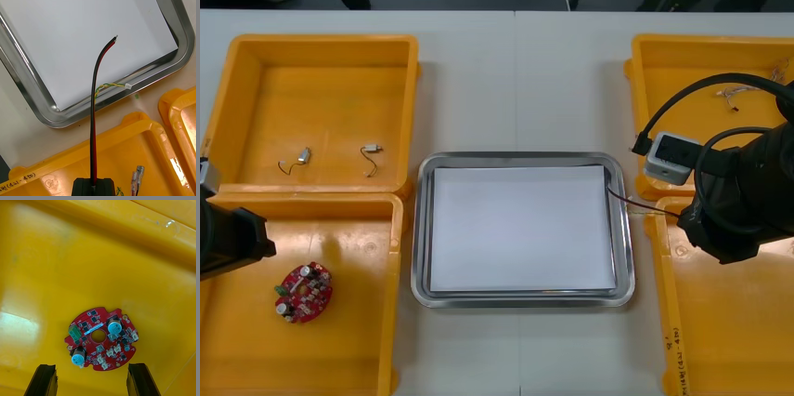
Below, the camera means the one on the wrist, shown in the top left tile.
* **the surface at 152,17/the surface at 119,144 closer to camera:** surface at 152,17
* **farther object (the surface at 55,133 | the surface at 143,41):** surface at 55,133
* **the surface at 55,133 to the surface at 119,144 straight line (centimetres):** 11.8
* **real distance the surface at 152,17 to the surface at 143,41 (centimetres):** 3.5
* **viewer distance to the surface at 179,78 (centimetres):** 26.2
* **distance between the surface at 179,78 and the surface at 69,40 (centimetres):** 18.7
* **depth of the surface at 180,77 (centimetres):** 26.1
